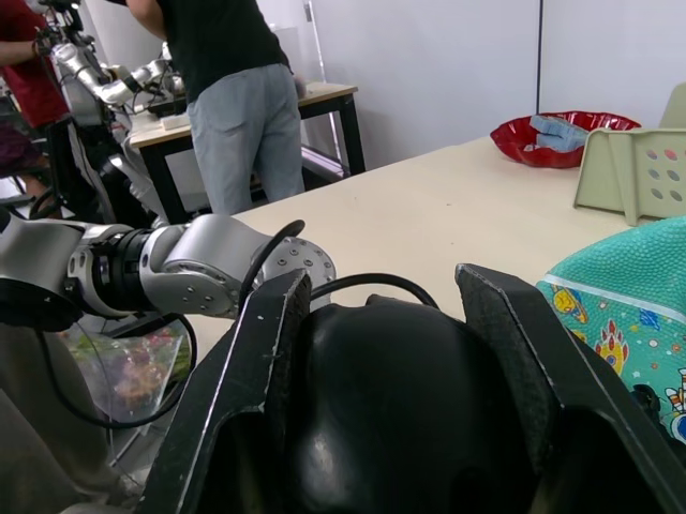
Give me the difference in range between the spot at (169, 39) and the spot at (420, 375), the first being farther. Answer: 37.5 inches.
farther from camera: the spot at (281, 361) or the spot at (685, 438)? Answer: The spot at (685, 438).
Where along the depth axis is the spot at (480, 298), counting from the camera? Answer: 3.4 inches.
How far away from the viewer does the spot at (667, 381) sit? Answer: 8.2 inches.
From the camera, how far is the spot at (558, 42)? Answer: 33.2 inches.
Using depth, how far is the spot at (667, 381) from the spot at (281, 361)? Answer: 9.0 inches.
